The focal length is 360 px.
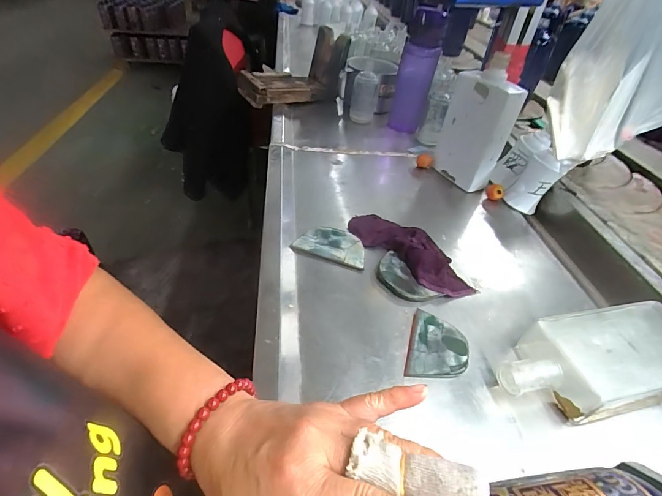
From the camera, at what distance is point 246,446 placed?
198mm

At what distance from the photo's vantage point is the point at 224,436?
0.21 m

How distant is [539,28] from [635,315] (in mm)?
719

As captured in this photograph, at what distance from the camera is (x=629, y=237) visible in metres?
0.53

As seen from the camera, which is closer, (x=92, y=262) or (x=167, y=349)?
(x=167, y=349)

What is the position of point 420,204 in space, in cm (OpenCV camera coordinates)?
(16.8, -8.3, 67.7)

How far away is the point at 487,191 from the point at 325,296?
393 mm

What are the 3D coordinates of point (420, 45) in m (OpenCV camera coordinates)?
(0.183, -0.417, 0.738)

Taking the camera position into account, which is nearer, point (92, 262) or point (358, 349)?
point (92, 262)

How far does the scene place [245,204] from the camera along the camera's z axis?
1.63m

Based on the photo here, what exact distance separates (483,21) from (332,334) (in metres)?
2.16

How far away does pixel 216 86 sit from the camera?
4.096 ft

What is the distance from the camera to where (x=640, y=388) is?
0.32m

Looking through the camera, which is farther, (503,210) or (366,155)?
(366,155)

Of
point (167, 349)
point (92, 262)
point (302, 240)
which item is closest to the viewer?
point (167, 349)

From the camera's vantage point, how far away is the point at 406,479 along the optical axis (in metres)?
0.18

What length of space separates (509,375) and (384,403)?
0.17m

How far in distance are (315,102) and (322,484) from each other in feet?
2.77

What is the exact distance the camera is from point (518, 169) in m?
0.64

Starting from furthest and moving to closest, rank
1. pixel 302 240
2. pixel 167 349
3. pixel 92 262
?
1. pixel 302 240
2. pixel 92 262
3. pixel 167 349

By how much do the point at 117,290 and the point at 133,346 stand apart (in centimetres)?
6.8

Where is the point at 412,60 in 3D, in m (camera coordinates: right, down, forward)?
(0.175, -0.403, 0.772)

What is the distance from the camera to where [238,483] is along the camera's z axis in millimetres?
186
